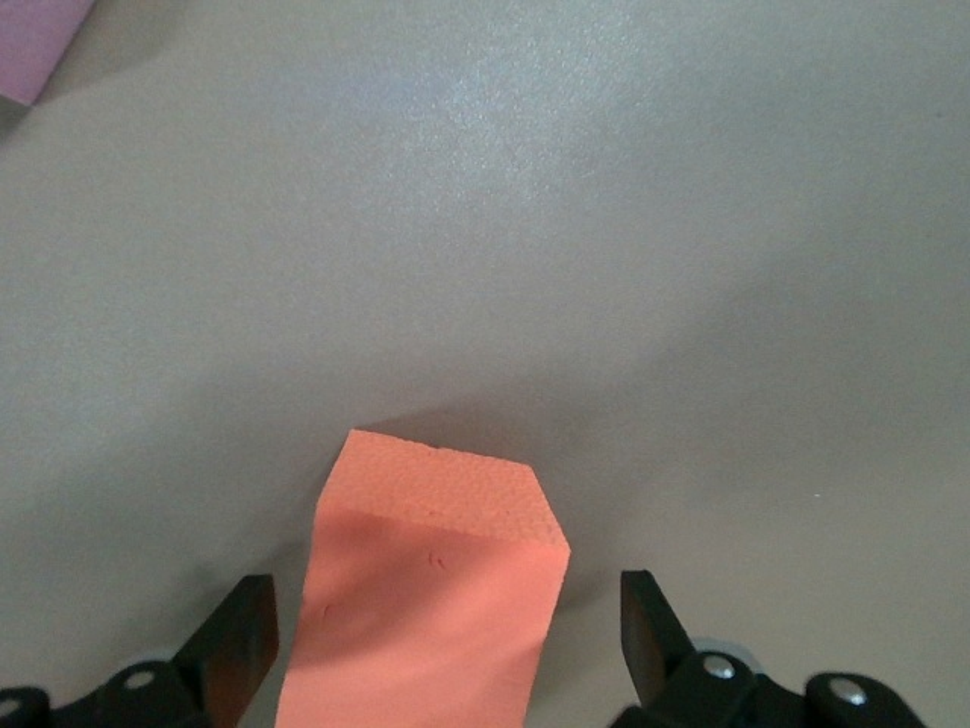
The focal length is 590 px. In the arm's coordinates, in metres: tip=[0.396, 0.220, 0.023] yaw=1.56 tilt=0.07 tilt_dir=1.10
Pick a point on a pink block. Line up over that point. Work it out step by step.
Pink block: at (38, 29)
Spot straight below the gripper: (449, 580)
Gap right in the image ≈ -0.103 m
Gap up in the image ≈ 0.149 m
Image right, in the arm's axes = (cos(yaw), sin(yaw)) = (cos(1.56), sin(1.56)) = (0.011, 1.000)
Image up, in the arm's axes = (-sin(yaw), cos(yaw)) = (-1.000, 0.011)
Move = gap right × image right + gap up × image up = -0.103 × (0.011, 1.000) + 0.149 × (-1.000, 0.011) = (-0.150, -0.101) m
Goal = tip + move = (0.396, 0.220) + (-0.150, -0.101) = (0.246, 0.119) m
Length of the move = √((-0.150)² + (-0.101)²) = 0.181 m
Lined up before moving (within 0.02 m)? 0.181 ≥ 0.02, so no
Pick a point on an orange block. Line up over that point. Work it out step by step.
Orange block: at (440, 557)
Spot straight below the gripper: (449, 580)
Gap right in the image ≈ -0.001 m
Gap up in the image ≈ 0.022 m
Image right, in the arm's axes = (cos(yaw), sin(yaw)) = (cos(1.56), sin(1.56)) = (0.011, 1.000)
Image up, in the arm's axes = (-sin(yaw), cos(yaw)) = (-1.000, 0.011)
Move = gap right × image right + gap up × image up = -0.001 × (0.011, 1.000) + 0.022 × (-1.000, 0.011) = (-0.022, -0.001) m
Goal = tip + move = (0.396, 0.220) + (-0.022, -0.001) = (0.374, 0.219) m
Length of the move = √((-0.022)² + (-0.001)²) = 0.022 m
Lined up before moving (within 0.02 m)? 0.022 ≥ 0.02, so no
